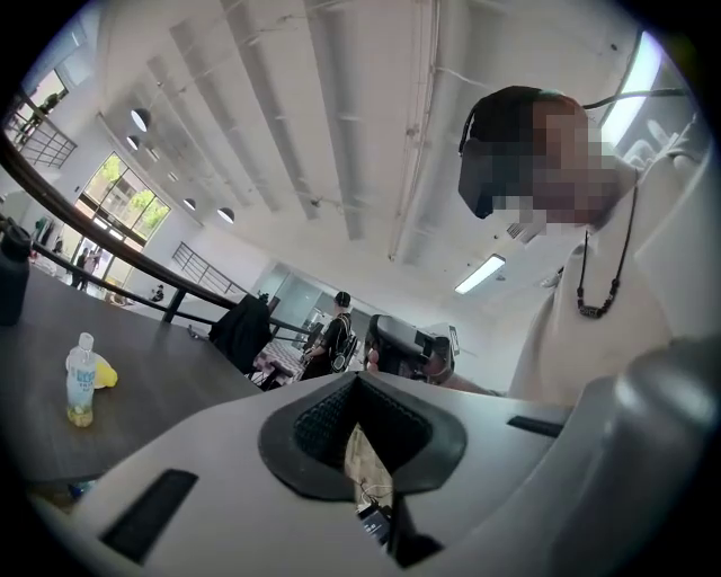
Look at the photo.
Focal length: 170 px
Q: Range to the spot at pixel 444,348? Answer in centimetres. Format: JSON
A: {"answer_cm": 25}
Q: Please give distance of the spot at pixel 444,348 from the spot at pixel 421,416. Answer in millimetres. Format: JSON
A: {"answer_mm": 219}
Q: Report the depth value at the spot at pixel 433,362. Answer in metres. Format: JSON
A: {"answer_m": 0.24}
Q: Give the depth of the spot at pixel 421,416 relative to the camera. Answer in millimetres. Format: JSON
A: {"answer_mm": 60}
